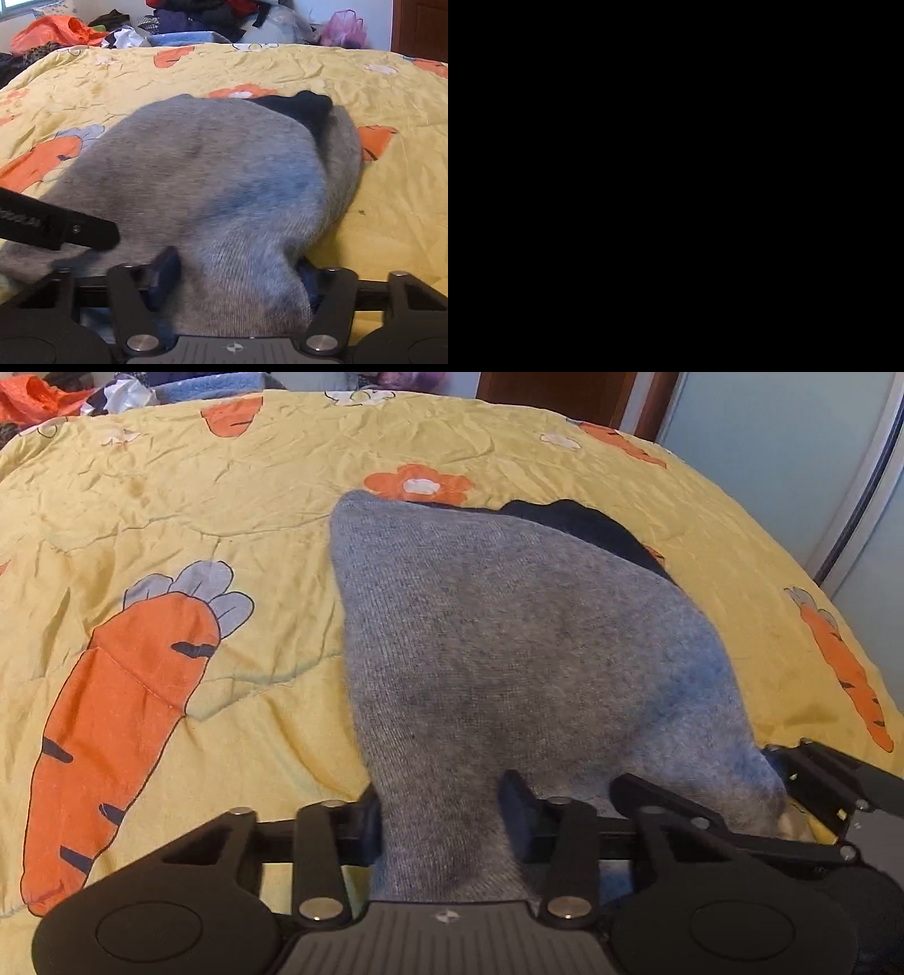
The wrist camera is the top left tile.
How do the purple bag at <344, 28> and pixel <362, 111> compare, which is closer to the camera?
pixel <362, 111>
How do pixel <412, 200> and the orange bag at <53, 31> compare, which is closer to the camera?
pixel <412, 200>
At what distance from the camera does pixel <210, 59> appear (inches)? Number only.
23.4
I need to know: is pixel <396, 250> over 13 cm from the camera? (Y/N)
Y
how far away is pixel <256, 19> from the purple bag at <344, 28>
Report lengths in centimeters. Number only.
59.8
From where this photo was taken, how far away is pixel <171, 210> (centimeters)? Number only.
17.7
